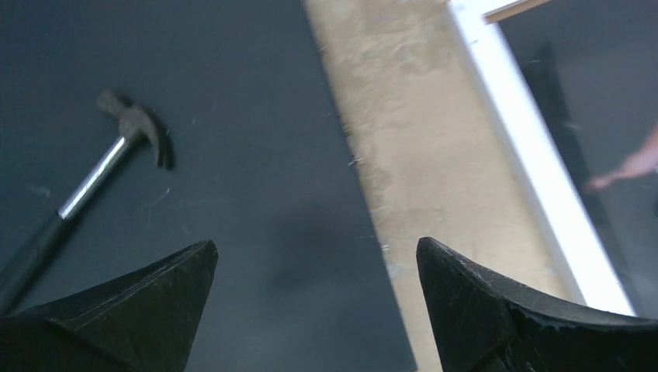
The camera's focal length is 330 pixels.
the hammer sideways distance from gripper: Left: 121 millimetres
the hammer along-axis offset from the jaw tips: 96 millimetres
